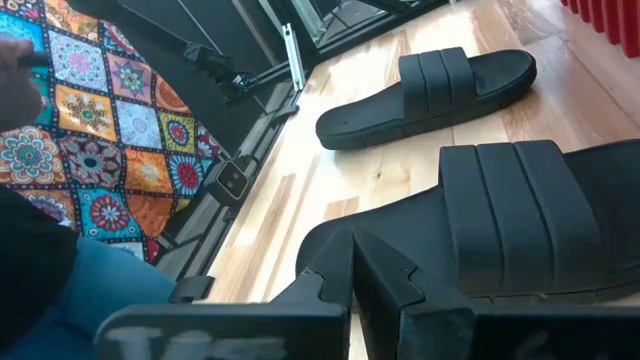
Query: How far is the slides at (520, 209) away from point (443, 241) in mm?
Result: about 52 mm
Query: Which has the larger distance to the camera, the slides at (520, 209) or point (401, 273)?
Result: the slides at (520, 209)
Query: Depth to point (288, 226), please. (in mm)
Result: about 345 mm
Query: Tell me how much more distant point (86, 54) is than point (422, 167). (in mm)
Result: about 1622 mm
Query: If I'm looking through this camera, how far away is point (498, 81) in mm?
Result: about 311 mm
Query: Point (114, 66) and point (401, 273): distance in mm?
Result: about 2520 mm
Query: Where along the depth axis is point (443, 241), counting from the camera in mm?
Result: about 207 mm
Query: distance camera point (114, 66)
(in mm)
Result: about 2063 mm
